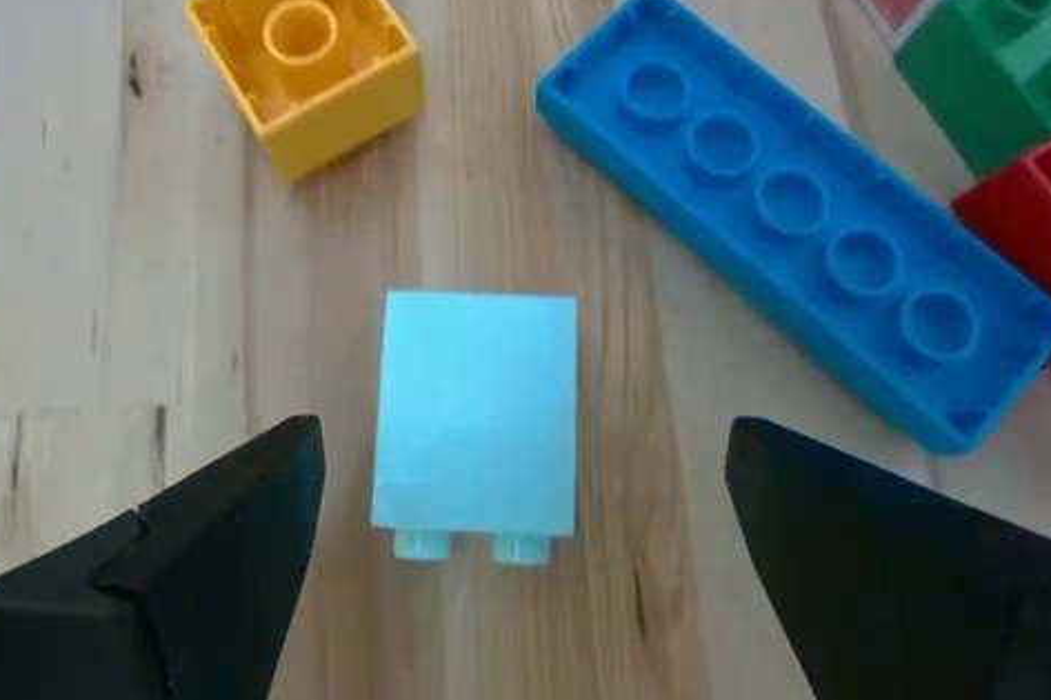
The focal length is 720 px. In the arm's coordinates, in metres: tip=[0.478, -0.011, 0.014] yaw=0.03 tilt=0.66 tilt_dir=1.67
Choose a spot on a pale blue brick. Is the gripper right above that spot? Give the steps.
Pale blue brick: pixel (478, 427)
Where the gripper would land: (536, 454)
Offset right in the image ≈ -0.010 m
Offset up in the image ≈ 0.004 m
Image right, in the arm's axes = (cos(yaw), sin(yaw)) = (cos(0.03), sin(0.03)) = (1.000, 0.030)
Image up, in the arm's axes = (-sin(yaw), cos(yaw)) = (-0.030, 1.000)
Move = offset right * image right + offset up * image up = -0.010 * (1.000, 0.030) + 0.004 * (-0.030, 1.000) = (-0.010, 0.004) m
New position = tip + move = (0.478, -0.011) + (-0.010, 0.004) = (0.468, -0.007) m
Distance to move = sqrt((-0.010)^2 + 0.004^2) = 0.011 m
Lined up (within 0.02 m)? 0.011 < 0.02, so yes
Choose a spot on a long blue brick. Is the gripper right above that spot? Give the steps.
Long blue brick: pixel (796, 245)
Where the gripper would land: (536, 454)
Offset right in the image ≈ 0.047 m
Offset up in the image ≈ 0.037 m
Image right, in the arm's axes = (cos(yaw), sin(yaw)) = (cos(0.03), sin(0.03)) = (1.000, 0.030)
Image up, in the arm's axes = (-sin(yaw), cos(yaw)) = (-0.030, 1.000)
Move = offset right * image right + offset up * image up = 0.047 * (1.000, 0.030) + 0.037 * (-0.030, 1.000) = (0.046, 0.038) m
New position = tip + move = (0.478, -0.011) + (0.046, 0.038) = (0.524, 0.027) m
Distance to move = sqrt(0.046^2 + 0.038^2) = 0.060 m
Lined up (within 0.02 m)? 0.060 >= 0.02, so no
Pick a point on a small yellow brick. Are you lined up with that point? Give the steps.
Small yellow brick: pixel (303, 45)
Where the gripper would land: (536, 454)
Offset right in the image ≈ -0.041 m
Offset up in the image ≈ 0.074 m
Image right, in the arm's axes = (cos(yaw), sin(yaw)) = (cos(0.03), sin(0.03)) = (1.000, 0.030)
Image up, in the arm's axes = (-sin(yaw), cos(yaw)) = (-0.030, 1.000)
Move = offset right * image right + offset up * image up = -0.041 * (1.000, 0.030) + 0.074 * (-0.030, 1.000) = (-0.043, 0.073) m
New position = tip + move = (0.478, -0.011) + (-0.043, 0.073) = (0.435, 0.062) m
Distance to move = sqrt((-0.043)^2 + 0.073^2) = 0.085 m
Lined up (within 0.02 m)? 0.085 >= 0.02, so no
